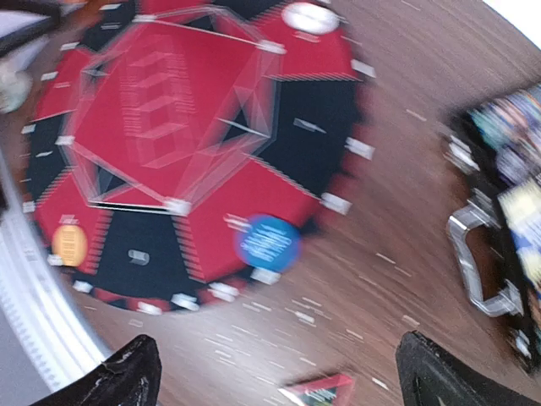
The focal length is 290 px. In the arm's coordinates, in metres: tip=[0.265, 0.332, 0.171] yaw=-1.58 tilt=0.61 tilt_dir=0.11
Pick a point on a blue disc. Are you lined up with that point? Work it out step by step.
Blue disc: pixel (268, 243)
Where the gripper would land, going straight down: (293, 296)
Error right in the image ≈ -0.021 m
Error up in the image ≈ 0.049 m
Image right, in the arm's axes = (cos(yaw), sin(yaw)) = (cos(-1.58), sin(-1.58)) = (-0.009, -1.000)
Image up, in the arm's axes = (-sin(yaw), cos(yaw)) = (1.000, -0.009)
Move = error right × image right + error up × image up = -0.021 × (-0.009, -1.000) + 0.049 × (1.000, -0.009) = (0.049, 0.021) m
Goal = tip + move = (0.265, 0.332) + (0.049, 0.021) = (0.314, 0.353) m
Distance to move = √(0.049² + 0.021²) = 0.053 m
Lined up (within 0.02 m)? 0.053 ≥ 0.02, so no
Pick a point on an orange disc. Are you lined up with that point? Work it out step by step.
Orange disc: pixel (69, 244)
Where the gripper would land, going straight down: (293, 296)
Error right in the image ≈ -0.260 m
Error up in the image ≈ 0.044 m
Image right, in the arm's axes = (cos(yaw), sin(yaw)) = (cos(-1.58), sin(-1.58)) = (-0.009, -1.000)
Image up, in the arm's axes = (-sin(yaw), cos(yaw)) = (1.000, -0.009)
Move = error right × image right + error up × image up = -0.260 × (-0.009, -1.000) + 0.044 × (1.000, -0.009) = (0.046, 0.260) m
Goal = tip + move = (0.265, 0.332) + (0.046, 0.260) = (0.311, 0.592) m
Distance to move = √(0.046² + 0.260²) = 0.264 m
Lined up (within 0.02 m)? 0.264 ≥ 0.02, so no
